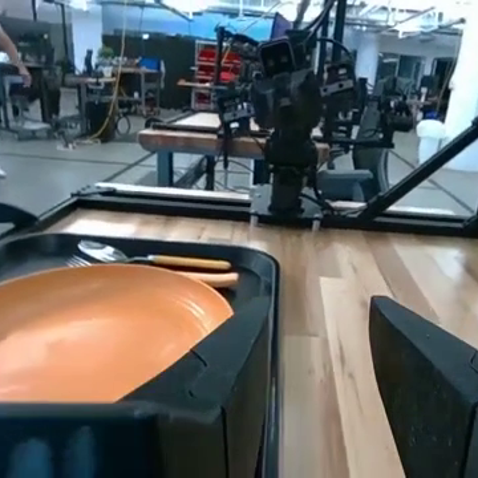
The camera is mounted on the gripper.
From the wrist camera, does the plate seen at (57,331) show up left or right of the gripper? Left
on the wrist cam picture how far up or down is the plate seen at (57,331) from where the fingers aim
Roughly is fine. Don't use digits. Down: six inches
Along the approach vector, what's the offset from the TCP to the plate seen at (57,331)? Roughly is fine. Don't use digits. Ten inches
